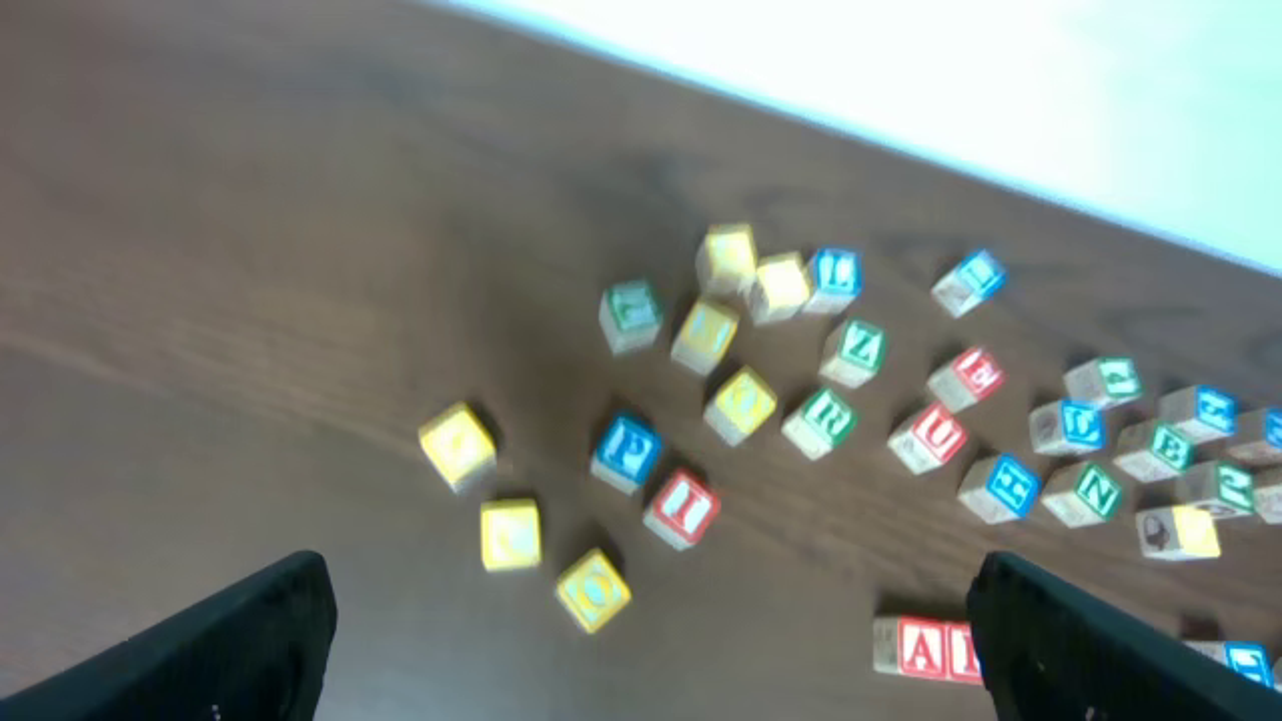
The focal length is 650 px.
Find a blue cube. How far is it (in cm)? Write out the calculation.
Pixel: (629, 449)
Edges: (611, 483), (643, 425)
Size in the image = √((643 − 611)² + (483 − 425)²) = 66 px
Real size ≈ 3.8 cm
Distance from the camera = focal length × real size ÷ size in the image = 650 × 3.8 ÷ 66 = 37.4 cm
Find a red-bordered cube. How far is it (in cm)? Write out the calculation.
Pixel: (684, 509)
Edges: (662, 538), (702, 485)
Size in the image = √((702 − 662)² + (538 − 485)²) = 66 px
Real size ≈ 3.7 cm
Distance from the camera = focal length × real size ÷ size in the image = 650 × 3.7 ÷ 66 = 36.4 cm
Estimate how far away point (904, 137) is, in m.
0.534
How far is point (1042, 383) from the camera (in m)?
0.484
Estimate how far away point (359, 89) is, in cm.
46.4
